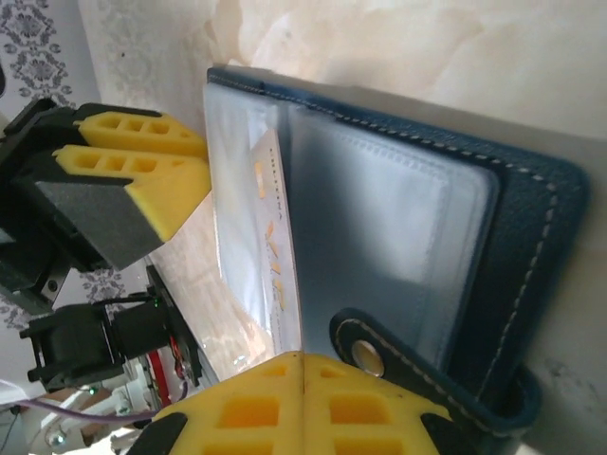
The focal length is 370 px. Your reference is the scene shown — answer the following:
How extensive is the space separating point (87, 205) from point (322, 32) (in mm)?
118

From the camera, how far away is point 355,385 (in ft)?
0.24

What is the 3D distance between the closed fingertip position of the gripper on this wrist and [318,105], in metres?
0.07

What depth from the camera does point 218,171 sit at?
0.16 meters

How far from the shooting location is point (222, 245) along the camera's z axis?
0.591ft

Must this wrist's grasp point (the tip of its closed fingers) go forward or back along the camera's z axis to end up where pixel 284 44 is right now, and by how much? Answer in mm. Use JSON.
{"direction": "forward", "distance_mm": 24}

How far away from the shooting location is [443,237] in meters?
0.07

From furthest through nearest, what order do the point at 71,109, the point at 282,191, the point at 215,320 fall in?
the point at 215,320 → the point at 71,109 → the point at 282,191

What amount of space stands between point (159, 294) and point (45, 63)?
0.40 meters

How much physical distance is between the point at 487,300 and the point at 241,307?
17.4cm

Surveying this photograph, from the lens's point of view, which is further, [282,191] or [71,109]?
[71,109]

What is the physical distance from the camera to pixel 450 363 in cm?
8.2

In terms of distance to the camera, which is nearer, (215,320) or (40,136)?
(40,136)

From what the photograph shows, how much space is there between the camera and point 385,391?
70 millimetres

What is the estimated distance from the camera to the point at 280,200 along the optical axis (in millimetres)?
111

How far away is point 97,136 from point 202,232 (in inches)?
3.96

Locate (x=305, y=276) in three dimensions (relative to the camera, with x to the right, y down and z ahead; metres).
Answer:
(0.001, 0.015, 0.128)

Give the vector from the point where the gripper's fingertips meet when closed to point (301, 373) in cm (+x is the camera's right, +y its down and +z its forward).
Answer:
(-0.1, -0.6, -1.6)

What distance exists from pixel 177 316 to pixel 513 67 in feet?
1.44

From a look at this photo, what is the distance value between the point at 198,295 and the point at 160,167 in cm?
18.3

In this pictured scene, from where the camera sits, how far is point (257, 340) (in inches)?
8.55

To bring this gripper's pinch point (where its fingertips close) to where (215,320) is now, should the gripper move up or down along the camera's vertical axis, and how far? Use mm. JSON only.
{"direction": "down", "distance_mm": 35}

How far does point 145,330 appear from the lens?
44.6 centimetres

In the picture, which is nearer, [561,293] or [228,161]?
[561,293]

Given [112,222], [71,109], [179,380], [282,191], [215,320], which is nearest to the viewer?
[282,191]

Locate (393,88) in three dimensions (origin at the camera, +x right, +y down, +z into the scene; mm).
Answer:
(20, -33, 85)

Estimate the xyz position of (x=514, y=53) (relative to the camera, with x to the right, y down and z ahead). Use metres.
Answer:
(0.035, -0.029, 0.061)
